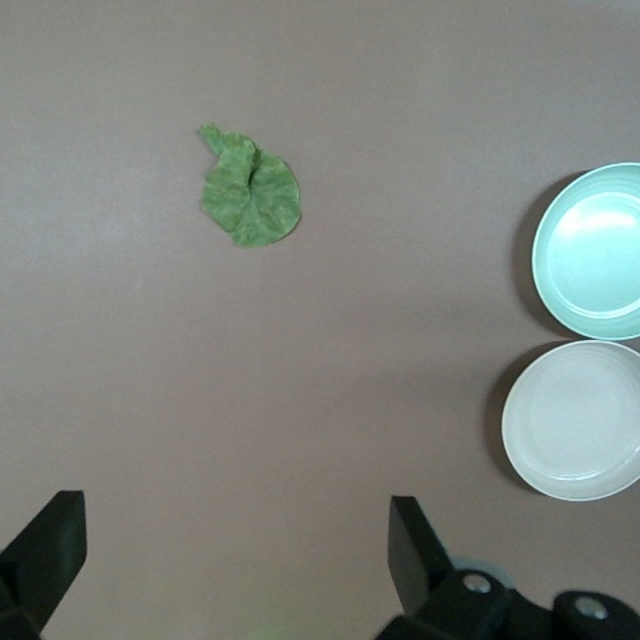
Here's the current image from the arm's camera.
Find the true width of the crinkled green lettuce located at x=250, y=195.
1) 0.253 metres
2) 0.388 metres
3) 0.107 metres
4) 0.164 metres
3) 0.107 metres

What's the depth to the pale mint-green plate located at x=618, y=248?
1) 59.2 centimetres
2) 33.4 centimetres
1) 59.2 centimetres

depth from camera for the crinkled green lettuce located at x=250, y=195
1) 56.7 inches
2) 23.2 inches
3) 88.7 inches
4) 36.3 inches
2) 23.2 inches

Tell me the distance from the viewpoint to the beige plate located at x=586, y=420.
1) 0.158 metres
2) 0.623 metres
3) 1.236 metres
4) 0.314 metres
2) 0.623 metres

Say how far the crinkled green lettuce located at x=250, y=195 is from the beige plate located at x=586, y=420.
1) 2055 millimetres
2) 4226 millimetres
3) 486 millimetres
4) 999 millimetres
3) 486 millimetres

